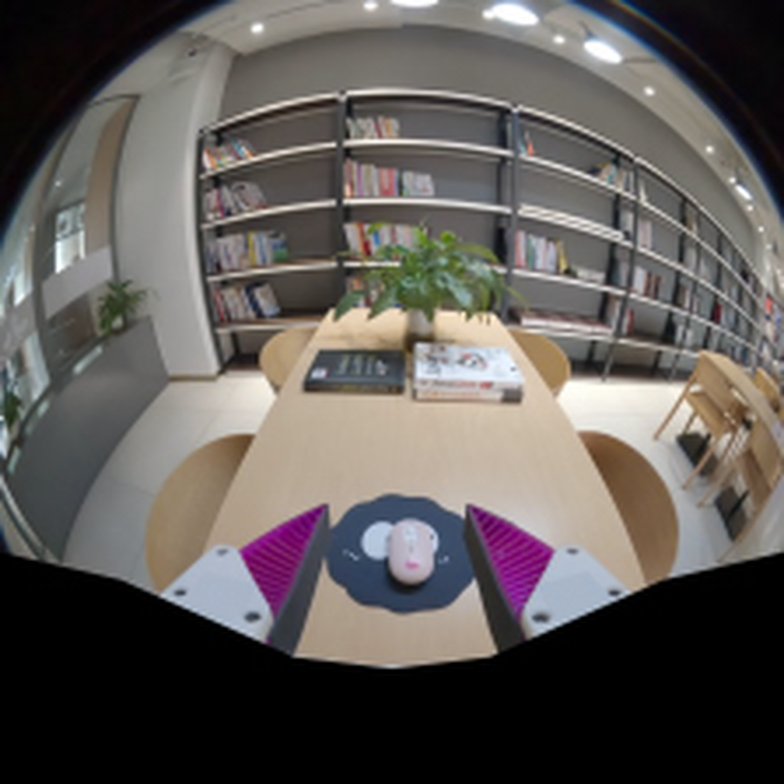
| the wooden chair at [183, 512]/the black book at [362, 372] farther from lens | The black book. |
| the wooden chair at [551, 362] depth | 40 inches. |
